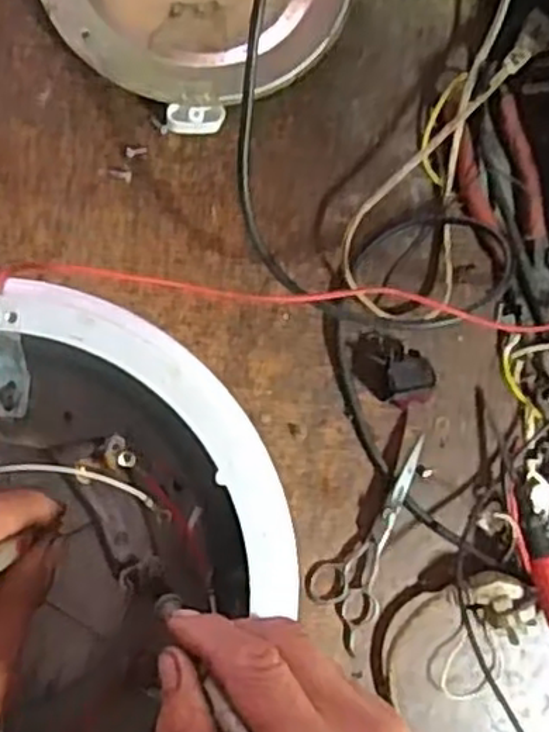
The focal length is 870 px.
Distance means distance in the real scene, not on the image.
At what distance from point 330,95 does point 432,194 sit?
93 millimetres

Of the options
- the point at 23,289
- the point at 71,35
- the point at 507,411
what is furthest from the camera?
the point at 507,411

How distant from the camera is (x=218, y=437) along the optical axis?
0.35 metres

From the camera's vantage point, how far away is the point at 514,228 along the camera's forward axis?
0.59 metres

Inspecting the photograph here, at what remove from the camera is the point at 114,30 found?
1.789 ft

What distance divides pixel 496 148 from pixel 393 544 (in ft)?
0.87

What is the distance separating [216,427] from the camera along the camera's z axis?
0.35m

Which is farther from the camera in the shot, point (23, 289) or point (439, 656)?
point (439, 656)

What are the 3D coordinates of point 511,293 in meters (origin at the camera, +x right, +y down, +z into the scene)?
(0.151, -0.046, 0.587)

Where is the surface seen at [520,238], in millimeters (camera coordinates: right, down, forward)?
(156, -81, 587)

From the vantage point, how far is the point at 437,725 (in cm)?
55.9

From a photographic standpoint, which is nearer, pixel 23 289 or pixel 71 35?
pixel 23 289

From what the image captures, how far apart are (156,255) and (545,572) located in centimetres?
31.1

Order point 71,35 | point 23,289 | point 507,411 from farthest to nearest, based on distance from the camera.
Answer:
point 507,411, point 71,35, point 23,289

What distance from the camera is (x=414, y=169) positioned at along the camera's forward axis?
0.59m

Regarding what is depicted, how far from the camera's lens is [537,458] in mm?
589

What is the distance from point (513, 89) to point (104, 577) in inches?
16.25

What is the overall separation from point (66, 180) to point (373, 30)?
0.22 meters

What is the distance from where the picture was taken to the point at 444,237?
589mm

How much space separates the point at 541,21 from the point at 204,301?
280 mm

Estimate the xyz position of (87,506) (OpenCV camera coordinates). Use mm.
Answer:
(-88, 66, 398)

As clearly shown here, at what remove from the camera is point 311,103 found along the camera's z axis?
574 mm

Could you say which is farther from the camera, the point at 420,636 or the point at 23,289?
the point at 420,636
